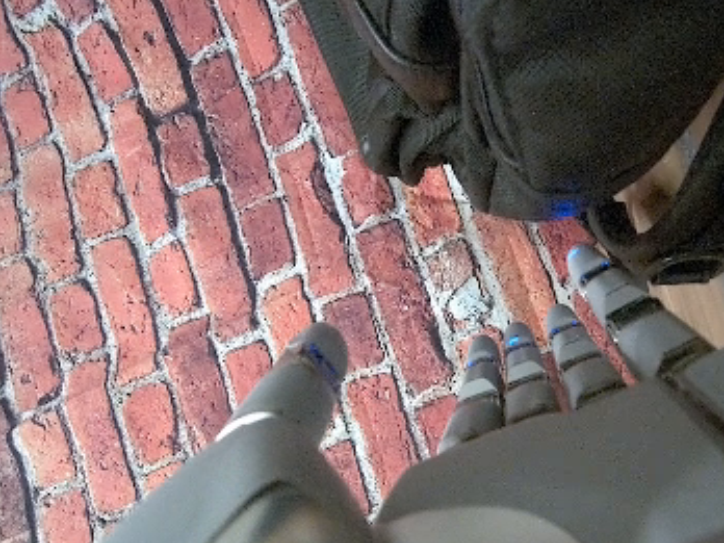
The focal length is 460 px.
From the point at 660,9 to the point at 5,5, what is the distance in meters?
0.929

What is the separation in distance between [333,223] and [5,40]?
53.3 cm

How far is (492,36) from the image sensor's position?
88 millimetres

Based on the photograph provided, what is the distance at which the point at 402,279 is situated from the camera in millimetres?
554

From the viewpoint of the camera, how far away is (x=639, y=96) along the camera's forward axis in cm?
9.6

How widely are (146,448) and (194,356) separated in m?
0.116

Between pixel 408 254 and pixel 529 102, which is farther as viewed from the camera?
pixel 408 254

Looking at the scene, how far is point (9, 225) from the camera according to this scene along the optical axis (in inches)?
29.46

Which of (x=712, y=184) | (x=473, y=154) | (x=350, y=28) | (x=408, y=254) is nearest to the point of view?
(x=712, y=184)

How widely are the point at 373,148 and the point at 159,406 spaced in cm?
49.7

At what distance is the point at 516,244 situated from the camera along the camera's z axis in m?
0.513

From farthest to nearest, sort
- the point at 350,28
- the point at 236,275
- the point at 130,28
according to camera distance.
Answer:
the point at 130,28, the point at 236,275, the point at 350,28

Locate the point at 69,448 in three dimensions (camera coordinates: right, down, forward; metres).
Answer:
(-0.348, 0.205, 0.663)

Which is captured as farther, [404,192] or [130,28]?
[130,28]

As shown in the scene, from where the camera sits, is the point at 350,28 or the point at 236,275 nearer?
the point at 350,28

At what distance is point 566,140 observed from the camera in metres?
0.112

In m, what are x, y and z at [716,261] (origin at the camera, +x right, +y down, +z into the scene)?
(0.156, -0.005, 0.175)

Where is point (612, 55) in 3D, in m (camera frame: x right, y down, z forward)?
(0.051, -0.040, 0.087)

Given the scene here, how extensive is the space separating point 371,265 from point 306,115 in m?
0.199

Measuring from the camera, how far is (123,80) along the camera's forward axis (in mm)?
720

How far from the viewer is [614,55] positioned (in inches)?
3.42

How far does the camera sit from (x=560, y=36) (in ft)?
0.276

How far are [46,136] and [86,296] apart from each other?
21.7 centimetres
